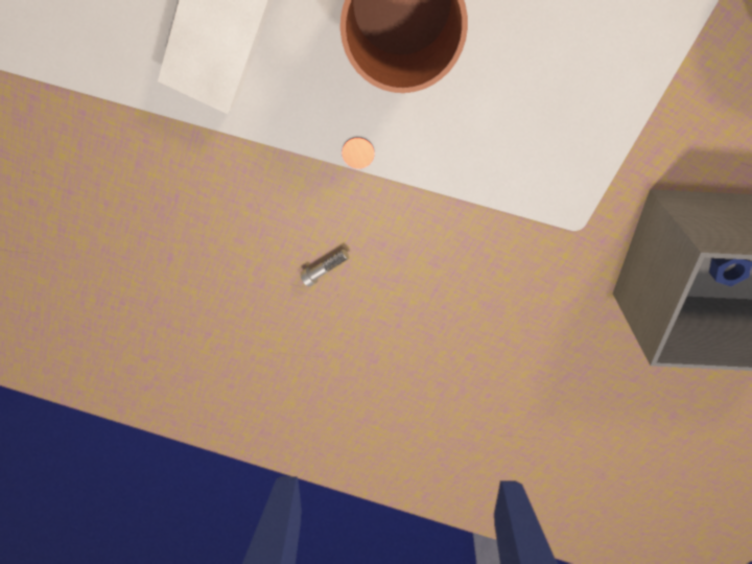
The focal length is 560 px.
how much left or right till im lined up with the block seen at x=213, y=48
a) 11.1 cm right
b) 11.1 cm left
Answer: b)
Is the bolt seen at x=323, y=268 to your left, gripper-wise?
a) No
b) Yes
Answer: b)
Relative to my fingertips, how far to the side is the coin seen at x=358, y=153?
a) 2.3 cm left
b) 2.3 cm right
Answer: a)
Which direction and how far sideways to align the fingertips with point x=60, y=42?
a) 22.4 cm right
b) 22.4 cm left
Answer: b)
